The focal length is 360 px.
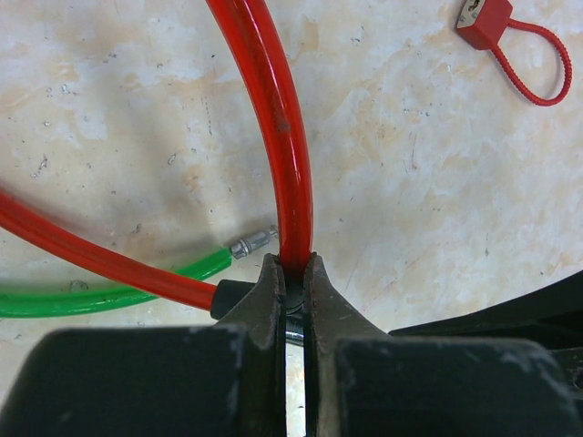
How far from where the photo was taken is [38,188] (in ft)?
0.57

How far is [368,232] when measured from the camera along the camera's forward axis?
26.1 cm

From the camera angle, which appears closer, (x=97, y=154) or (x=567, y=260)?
(x=97, y=154)

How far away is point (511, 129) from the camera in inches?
12.08

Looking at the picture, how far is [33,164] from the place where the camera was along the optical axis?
0.17m

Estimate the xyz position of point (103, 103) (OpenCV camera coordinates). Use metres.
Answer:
(-0.098, -0.059, 0.179)

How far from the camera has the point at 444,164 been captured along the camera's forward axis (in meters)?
0.28

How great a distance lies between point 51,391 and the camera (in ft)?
0.10

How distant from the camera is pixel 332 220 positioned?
0.25 m

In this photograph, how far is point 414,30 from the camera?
250 millimetres

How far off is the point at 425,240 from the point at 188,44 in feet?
0.72

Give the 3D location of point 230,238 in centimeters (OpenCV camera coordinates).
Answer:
(-4.1, 1.2, 21.9)

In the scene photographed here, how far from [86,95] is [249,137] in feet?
0.28

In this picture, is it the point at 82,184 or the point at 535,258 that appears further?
the point at 535,258

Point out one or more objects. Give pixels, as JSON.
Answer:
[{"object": "green cable", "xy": [109, 296]}, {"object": "red cable", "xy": [273, 109]}]

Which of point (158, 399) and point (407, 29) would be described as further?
point (407, 29)

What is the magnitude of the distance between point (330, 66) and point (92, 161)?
151 millimetres

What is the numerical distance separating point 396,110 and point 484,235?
14.6 cm
